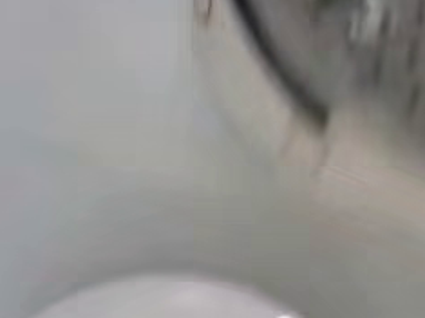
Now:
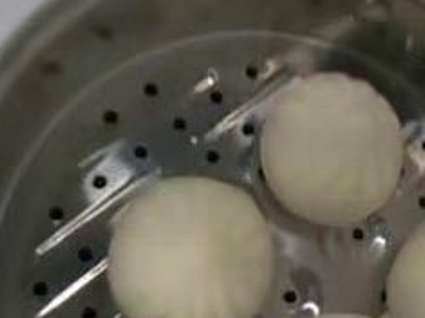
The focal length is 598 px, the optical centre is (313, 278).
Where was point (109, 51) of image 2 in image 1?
out of view
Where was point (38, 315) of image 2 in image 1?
out of view
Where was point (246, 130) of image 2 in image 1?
out of view
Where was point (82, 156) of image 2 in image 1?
out of view
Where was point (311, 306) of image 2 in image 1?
out of view
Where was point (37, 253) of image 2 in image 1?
out of view
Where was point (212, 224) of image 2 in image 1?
out of view
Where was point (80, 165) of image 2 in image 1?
out of view
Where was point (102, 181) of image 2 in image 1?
out of view
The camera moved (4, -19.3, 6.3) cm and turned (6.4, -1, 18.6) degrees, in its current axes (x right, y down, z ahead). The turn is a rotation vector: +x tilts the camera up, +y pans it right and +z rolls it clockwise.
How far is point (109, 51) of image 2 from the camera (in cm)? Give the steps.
In image 1: out of view, so can't triangulate
Depth by eye ≈ 27.2 cm
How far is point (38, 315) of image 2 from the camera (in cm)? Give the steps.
In image 1: out of view, so can't triangulate
Depth by eye ≈ 26.7 cm
